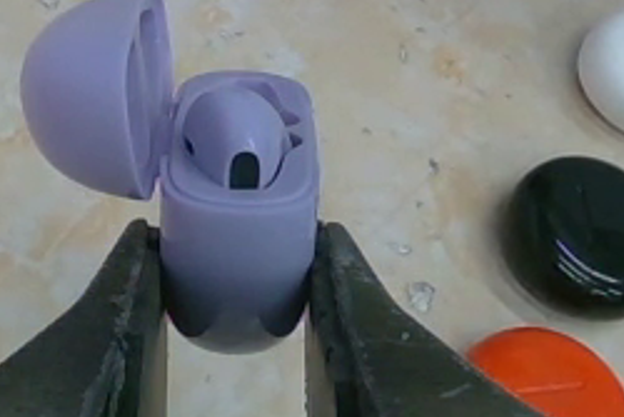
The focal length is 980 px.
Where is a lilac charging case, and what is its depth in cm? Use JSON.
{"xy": [228, 148], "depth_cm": 11.8}
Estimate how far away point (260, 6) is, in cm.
32.1
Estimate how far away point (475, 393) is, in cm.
8.4
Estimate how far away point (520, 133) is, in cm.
31.0
